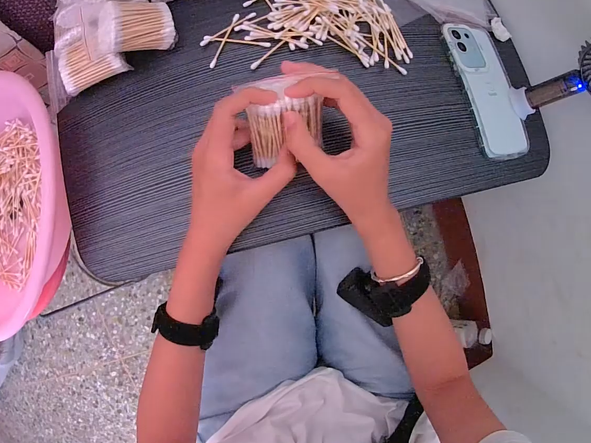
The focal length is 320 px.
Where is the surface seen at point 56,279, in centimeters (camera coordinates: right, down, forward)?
(-32.0, 7.3, 33.9)

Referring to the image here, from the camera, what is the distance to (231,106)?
20.7 centimetres

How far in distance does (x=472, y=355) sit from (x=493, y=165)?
60.4cm

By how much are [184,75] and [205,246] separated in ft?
0.586

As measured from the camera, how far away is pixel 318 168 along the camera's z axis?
9.08 inches

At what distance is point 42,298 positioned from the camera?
32.9 cm

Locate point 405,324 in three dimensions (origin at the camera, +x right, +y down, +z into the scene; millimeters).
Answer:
(115, 103, 305)

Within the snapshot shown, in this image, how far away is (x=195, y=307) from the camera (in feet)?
0.845

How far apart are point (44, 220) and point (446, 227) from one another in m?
0.837

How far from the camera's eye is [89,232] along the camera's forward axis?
28.7 cm

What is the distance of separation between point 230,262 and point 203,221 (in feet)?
0.329

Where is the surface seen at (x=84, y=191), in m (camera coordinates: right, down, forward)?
(-0.221, -0.036, 0.286)

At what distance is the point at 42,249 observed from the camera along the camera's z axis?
0.780 ft

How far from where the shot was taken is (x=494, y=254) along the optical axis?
1.902 ft

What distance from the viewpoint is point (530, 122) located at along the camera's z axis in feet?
1.005

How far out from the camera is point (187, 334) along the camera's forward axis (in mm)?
258
